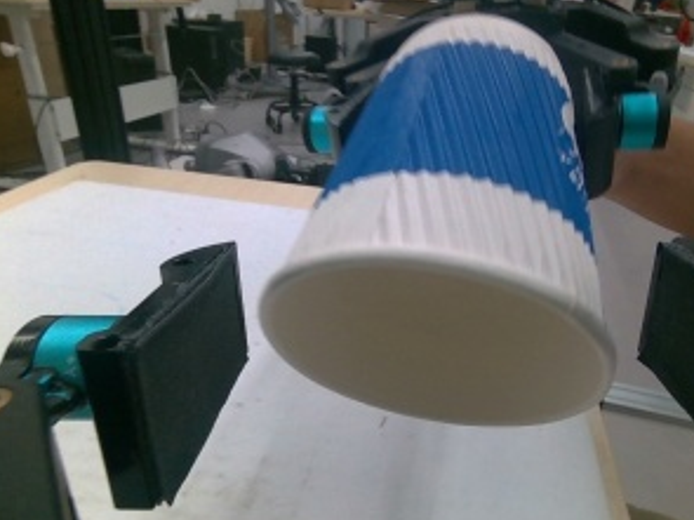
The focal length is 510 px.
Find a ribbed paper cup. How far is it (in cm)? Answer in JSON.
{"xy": [429, 307], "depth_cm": 8.8}
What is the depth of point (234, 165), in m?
1.891
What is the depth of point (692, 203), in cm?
29.4
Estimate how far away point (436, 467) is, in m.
0.253
